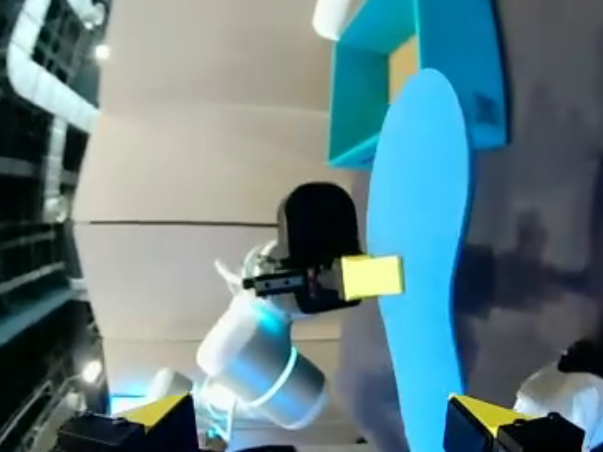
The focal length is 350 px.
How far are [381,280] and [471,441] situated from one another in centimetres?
11.9

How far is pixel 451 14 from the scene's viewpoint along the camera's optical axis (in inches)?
14.85

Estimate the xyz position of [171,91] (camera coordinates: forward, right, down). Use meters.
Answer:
(1.678, -0.691, -0.730)

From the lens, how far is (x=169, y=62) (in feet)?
5.31

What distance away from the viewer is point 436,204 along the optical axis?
171mm

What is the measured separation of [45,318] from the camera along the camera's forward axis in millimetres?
5020

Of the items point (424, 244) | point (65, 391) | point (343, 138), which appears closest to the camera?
point (424, 244)

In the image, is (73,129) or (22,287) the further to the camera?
(73,129)

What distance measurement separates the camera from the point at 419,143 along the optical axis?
19.0 cm

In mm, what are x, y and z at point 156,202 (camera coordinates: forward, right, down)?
(1584, -697, -127)

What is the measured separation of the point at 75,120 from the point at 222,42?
509.5 cm

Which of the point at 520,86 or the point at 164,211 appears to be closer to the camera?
the point at 520,86

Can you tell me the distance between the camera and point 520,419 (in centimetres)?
7.6

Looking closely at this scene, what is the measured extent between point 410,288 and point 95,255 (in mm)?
1782

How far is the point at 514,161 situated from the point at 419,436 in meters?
0.36

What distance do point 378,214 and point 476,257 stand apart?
0.31 metres

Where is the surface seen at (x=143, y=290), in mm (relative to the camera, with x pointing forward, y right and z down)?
(1700, -846, 320)

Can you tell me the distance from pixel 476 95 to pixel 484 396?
405 mm

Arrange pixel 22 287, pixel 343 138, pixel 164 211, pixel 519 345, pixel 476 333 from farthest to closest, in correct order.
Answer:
pixel 22 287 > pixel 164 211 > pixel 343 138 > pixel 476 333 > pixel 519 345

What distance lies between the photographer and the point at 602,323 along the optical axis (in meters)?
0.24

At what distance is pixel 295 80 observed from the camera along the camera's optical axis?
179.6cm

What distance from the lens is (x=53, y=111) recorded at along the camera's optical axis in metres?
4.48

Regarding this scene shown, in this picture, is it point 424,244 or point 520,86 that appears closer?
point 424,244
